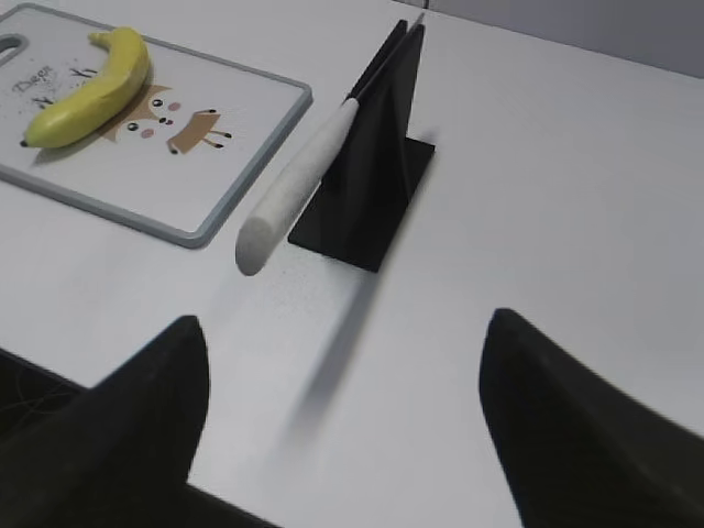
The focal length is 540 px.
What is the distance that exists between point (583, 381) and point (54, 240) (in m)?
0.433

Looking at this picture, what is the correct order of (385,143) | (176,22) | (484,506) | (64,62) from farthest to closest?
1. (176,22)
2. (64,62)
3. (385,143)
4. (484,506)

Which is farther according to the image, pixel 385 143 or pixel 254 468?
pixel 385 143

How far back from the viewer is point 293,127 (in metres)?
0.521

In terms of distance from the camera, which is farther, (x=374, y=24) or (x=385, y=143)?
(x=374, y=24)

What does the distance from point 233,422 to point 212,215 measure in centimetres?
17.1

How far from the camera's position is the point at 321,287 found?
1.346 feet

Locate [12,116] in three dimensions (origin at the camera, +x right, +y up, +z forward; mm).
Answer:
(-317, 119, 504)

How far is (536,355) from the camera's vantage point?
0.094m

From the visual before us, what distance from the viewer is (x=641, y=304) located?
0.413m

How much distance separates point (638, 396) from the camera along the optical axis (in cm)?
36.9

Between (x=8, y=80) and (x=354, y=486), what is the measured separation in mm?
504

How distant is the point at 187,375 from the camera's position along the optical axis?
0.102m

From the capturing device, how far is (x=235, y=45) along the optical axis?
0.590 metres

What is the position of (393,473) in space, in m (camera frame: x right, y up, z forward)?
(0.024, -0.140, 0.331)

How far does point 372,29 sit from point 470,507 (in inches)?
19.83

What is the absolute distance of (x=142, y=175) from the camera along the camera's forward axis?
46.4 centimetres

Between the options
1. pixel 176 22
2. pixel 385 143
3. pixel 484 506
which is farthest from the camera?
pixel 176 22

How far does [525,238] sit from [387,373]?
0.170 metres

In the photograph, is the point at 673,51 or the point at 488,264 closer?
the point at 488,264

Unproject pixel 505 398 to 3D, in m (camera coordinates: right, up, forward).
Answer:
(0.029, -0.030, 0.104)

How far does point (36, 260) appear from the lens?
1.355 ft

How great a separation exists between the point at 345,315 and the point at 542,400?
310 millimetres
